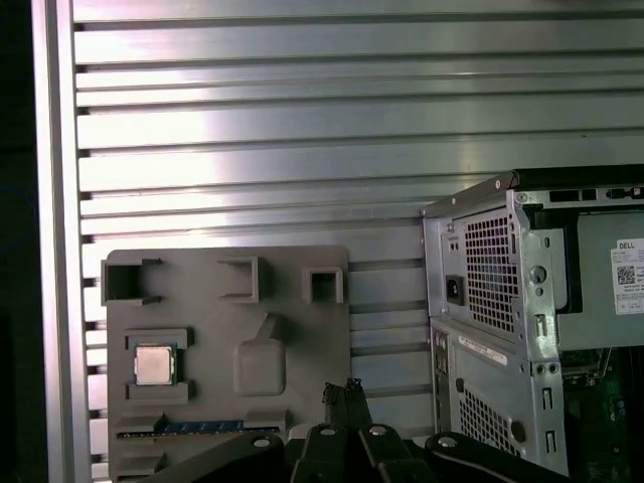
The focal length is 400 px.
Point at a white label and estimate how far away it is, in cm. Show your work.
Pixel: (627, 257)
Edge pixels: (627, 239), (627, 314)
Span in the image = 314 - 239 = 75 px
Real span ≈ 4.3 cm
Depth = focal length × real span / span in the image = 400 × 4.3 / 75 = 22.9 cm
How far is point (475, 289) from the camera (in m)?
0.300
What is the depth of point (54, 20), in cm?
37.4
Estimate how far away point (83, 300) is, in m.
0.362
